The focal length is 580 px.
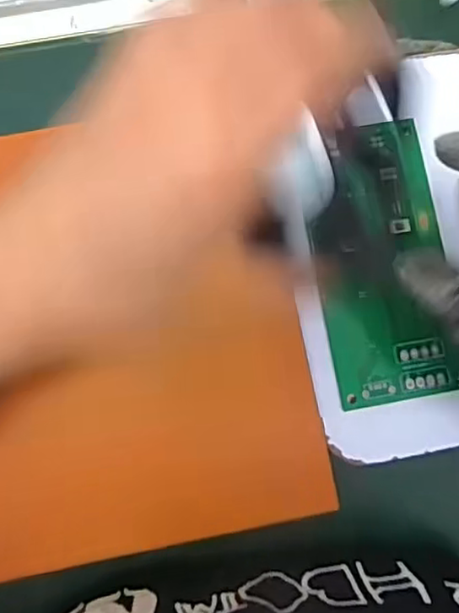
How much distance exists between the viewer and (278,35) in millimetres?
156

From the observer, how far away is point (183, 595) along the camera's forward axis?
0.259 metres

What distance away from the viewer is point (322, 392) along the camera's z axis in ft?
0.970

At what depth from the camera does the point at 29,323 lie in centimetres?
17.5

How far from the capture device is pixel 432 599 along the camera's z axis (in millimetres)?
255

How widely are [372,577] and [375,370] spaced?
8.6 cm

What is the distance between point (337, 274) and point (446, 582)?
133 millimetres

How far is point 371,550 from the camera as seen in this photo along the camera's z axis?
0.935 feet

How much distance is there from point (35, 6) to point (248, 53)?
0.662ft

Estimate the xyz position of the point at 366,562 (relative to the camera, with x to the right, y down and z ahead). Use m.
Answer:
(0.058, 0.105, 0.277)

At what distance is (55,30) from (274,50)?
0.192 m

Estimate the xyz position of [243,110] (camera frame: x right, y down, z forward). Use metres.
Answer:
(0.004, -0.056, 0.157)

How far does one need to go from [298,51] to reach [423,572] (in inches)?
8.66

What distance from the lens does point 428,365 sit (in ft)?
0.971

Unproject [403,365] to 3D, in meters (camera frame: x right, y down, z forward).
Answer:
(0.083, 0.024, 0.296)

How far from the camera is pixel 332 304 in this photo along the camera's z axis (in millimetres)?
293

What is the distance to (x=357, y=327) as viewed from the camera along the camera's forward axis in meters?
0.294

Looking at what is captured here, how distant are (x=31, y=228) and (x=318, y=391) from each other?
172mm
